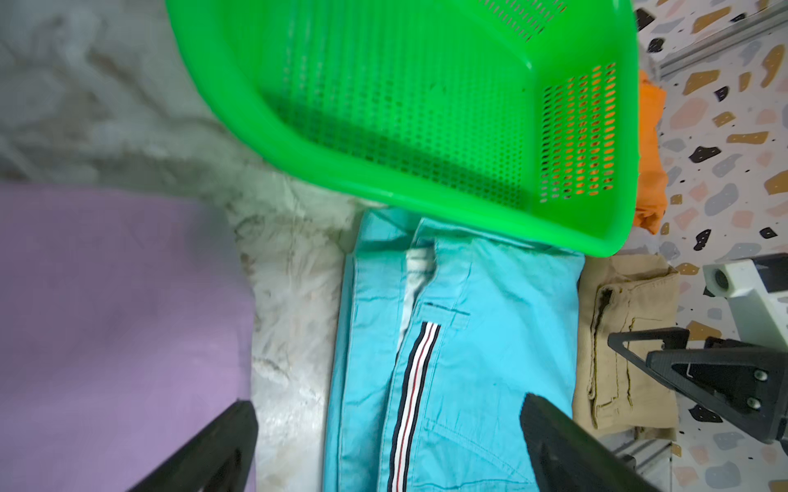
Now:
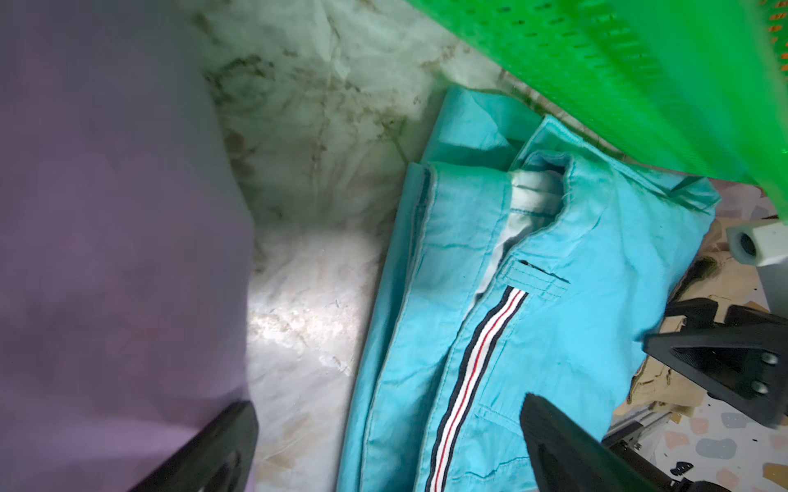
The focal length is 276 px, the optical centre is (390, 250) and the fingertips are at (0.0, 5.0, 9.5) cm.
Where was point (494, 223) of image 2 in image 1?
[399, 281]
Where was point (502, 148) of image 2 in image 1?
[403, 237]
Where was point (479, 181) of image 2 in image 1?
[383, 259]
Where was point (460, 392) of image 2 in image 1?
[405, 406]
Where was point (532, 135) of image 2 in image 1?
[417, 228]
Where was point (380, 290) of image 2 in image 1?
[338, 337]
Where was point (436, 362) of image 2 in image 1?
[384, 385]
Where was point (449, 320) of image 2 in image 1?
[385, 349]
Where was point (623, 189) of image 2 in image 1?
[492, 249]
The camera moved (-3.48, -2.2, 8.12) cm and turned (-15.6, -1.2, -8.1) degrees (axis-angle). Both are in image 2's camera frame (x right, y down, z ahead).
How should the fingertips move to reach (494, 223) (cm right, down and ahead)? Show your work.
Match in image 1: (399, 281)
Lens distortion: small
With the camera's turn undone = (399, 281) rotated by (15.6, 1.2, 8.1) degrees = (406, 207)
Disparity in x = 406 - 494 = -88 px
Pixels from centre = 406 - 390 = 16 px
Depth = (focal length × move right - pixels from centre × move ahead) / disparity = (276 × (-3.48) - 16 × 8.12) / (-88) = (-960.48 - 129.92) / (-88) = -1090.4 / (-88) = 12.4 cm
Right of the camera = (x - centre x) × depth / focal length = (494 - 390) × 12.4 / 276 = 4.7 cm
Down from the camera = (y - centre y) × depth / focal length = (223 - 250) × 12.4 / 276 = -1.2 cm
From the fingertips = (right, down, depth) - fingertips = (4.7, -1.2, 12.4) - (0.0, 5.0, 9.5) = (4.7, -6.2, 2.9) cm
Between the fingers? no
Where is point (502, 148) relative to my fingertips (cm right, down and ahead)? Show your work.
Match in image 1: (403, 237)
Lens distortion: small
With the camera's turn undone = (403, 237) rotated by (15.6, 1.2, 8.1) degrees = (417, 161)
Disparity in x = 417 - 502 = -85 px
Pixels from centre = 417 - 390 = 27 px
Depth = (focal length × move right - pixels from centre × move ahead) / disparity = (276 × (-3.48) - 27 × 8.12) / (-85) = (-960.48 - 219.24) / (-85) = -1179.72 / (-85) = 13.9 cm
Right of the camera ≈ 5.7 cm
Down from the camera ≈ -4.8 cm
From the fingertips = (right, down, depth) - fingertips = (5.7, -4.8, 13.9) - (0.0, 5.0, 9.5) = (5.7, -9.8, 4.4) cm
Between the fingers? no
